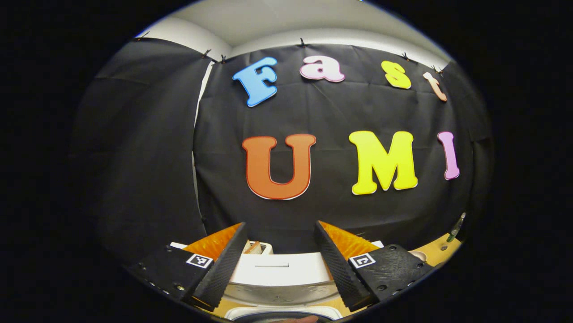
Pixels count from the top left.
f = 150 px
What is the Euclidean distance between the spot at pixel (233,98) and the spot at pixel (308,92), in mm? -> 364 millimeters
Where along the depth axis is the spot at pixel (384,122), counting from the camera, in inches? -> 18.6 inches
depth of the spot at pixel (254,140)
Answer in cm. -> 58.2 centimeters
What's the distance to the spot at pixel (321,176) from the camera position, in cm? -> 52.3 centimeters
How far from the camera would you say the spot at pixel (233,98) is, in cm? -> 61.6 centimeters
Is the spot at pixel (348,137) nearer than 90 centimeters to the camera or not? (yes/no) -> Yes
